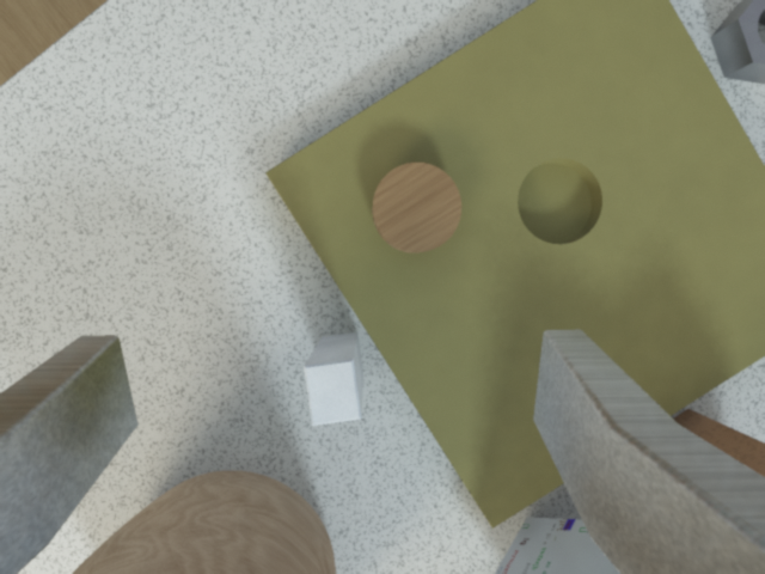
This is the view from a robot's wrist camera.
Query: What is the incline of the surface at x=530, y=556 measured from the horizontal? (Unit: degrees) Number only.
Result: 90
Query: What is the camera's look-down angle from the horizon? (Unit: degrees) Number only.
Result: 87
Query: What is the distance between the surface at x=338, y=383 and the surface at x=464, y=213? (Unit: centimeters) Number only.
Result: 11
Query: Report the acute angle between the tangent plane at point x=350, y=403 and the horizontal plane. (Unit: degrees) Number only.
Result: 1
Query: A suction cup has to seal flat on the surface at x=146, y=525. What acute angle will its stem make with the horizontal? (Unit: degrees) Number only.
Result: 2
